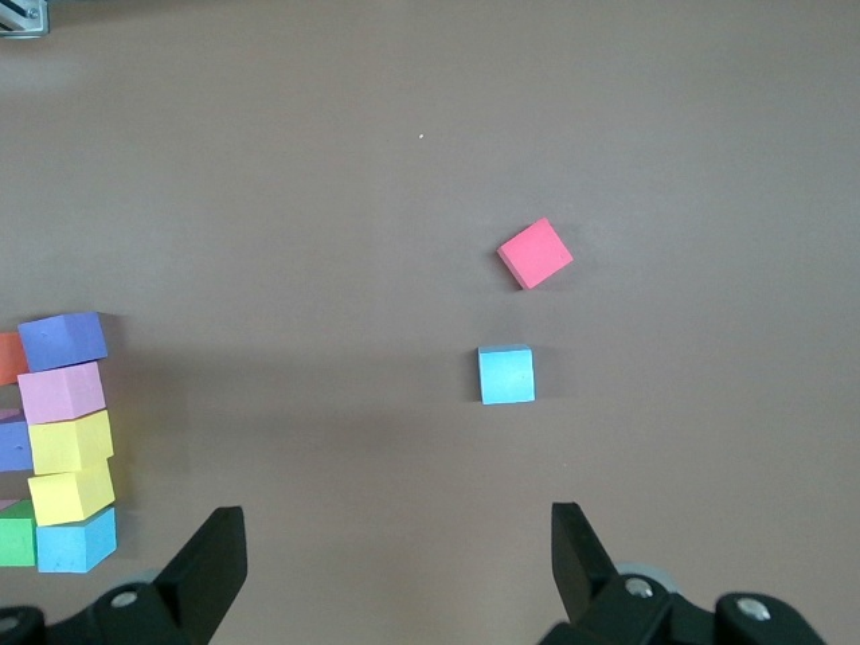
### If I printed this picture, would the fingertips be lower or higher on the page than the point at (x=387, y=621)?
higher

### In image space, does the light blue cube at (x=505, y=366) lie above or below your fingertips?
above

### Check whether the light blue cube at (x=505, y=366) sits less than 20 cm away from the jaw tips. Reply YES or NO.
NO

